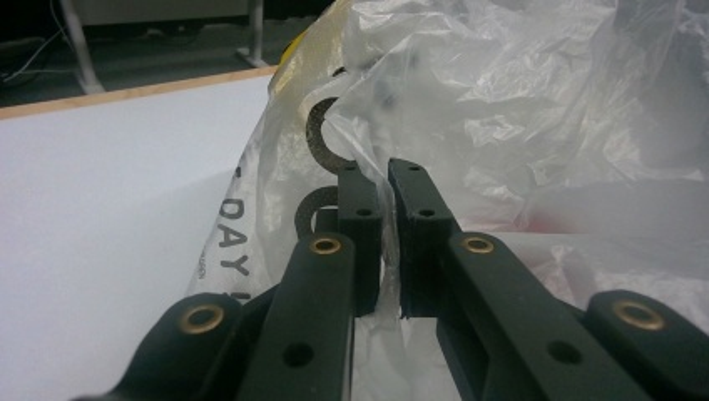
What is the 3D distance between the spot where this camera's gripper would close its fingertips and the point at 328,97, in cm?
5.1

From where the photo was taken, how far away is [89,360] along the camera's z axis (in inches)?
7.25

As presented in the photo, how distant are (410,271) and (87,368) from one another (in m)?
0.189

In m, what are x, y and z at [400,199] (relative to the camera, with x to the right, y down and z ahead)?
(0.012, 0.000, 0.092)

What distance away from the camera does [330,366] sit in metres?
0.050

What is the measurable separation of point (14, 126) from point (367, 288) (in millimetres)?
358

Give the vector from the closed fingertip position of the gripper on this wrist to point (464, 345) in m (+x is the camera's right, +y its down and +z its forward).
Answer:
(0.011, 0.026, -0.042)

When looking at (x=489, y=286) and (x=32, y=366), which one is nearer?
(x=489, y=286)

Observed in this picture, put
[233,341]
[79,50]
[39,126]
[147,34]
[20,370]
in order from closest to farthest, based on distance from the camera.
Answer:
1. [233,341]
2. [20,370]
3. [39,126]
4. [79,50]
5. [147,34]

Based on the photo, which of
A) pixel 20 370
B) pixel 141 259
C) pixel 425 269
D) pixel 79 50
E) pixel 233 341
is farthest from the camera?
pixel 79 50

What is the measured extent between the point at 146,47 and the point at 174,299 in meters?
1.969

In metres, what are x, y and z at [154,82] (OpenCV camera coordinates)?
(-0.862, -0.510, 1.554)

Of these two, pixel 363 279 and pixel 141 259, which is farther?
pixel 141 259

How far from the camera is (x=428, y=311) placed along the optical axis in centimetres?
8.7

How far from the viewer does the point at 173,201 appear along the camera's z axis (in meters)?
0.273

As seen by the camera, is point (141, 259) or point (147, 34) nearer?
point (141, 259)

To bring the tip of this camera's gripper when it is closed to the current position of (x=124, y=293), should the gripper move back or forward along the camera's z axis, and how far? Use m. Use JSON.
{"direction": "forward", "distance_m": 0.102}

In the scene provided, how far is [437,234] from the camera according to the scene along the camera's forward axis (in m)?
0.082

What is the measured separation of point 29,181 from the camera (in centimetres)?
25.7

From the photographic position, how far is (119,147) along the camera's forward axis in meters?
0.302

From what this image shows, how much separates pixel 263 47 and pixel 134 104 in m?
1.769

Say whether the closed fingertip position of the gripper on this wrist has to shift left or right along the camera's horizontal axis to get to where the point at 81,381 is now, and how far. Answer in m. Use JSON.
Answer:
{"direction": "left", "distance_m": 0.144}

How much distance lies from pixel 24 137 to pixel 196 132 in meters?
0.127

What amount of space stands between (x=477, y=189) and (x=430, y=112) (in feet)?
0.145

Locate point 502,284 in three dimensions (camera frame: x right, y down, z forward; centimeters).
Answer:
(2.6, 1.5, 6.3)

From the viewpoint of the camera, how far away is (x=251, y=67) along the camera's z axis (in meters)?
1.852

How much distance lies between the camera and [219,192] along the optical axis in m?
0.290
